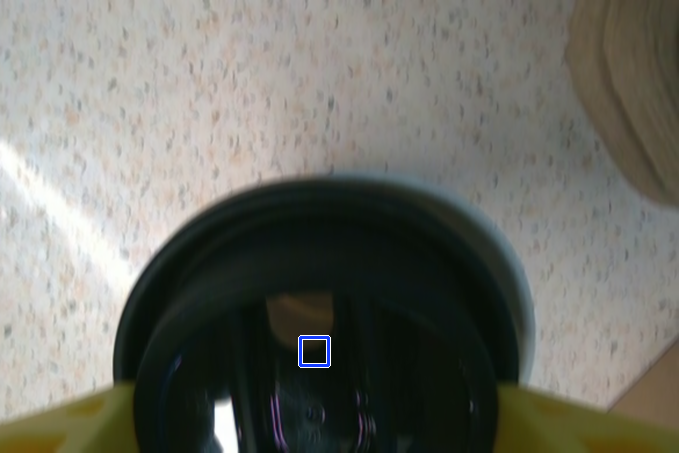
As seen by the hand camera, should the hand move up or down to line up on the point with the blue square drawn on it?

Looks like up.

